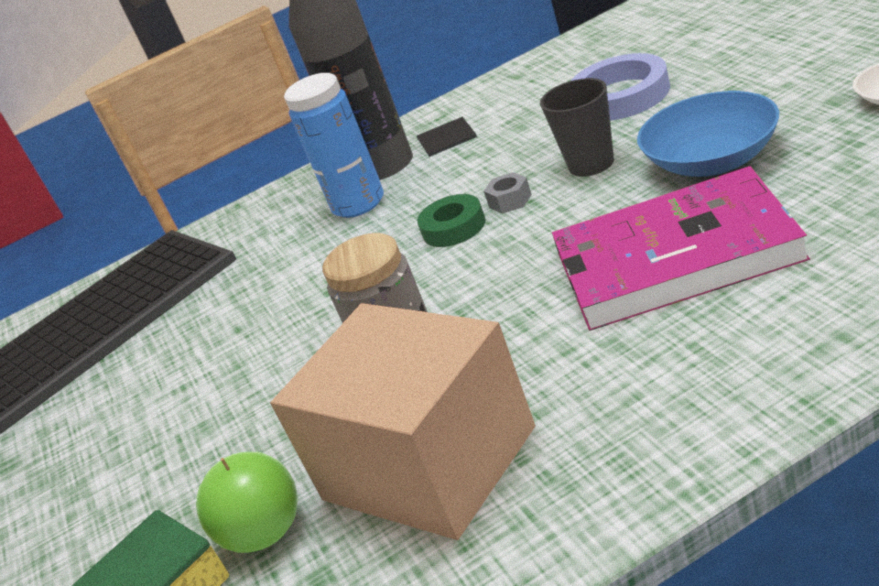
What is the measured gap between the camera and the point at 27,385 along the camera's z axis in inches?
39.61

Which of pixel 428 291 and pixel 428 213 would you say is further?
pixel 428 213

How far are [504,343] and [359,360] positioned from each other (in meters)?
0.100

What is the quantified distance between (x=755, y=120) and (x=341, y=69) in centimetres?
42.2

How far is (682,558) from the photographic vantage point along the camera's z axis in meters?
0.649

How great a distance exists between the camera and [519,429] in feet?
2.431

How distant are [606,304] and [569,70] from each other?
1.656ft

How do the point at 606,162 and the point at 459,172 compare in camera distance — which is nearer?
the point at 606,162

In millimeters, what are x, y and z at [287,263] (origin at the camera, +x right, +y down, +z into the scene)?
(-157, -31, 1076)

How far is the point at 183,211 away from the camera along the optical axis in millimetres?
3608

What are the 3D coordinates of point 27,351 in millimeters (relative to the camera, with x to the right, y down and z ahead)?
(-423, 60, 1069)

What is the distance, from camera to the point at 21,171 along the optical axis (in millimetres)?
3772

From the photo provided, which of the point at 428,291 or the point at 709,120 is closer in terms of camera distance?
the point at 428,291

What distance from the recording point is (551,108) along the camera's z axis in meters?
1.027

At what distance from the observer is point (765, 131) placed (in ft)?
3.148

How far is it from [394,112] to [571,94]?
0.215 meters

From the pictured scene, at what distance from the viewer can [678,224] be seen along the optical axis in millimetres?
868
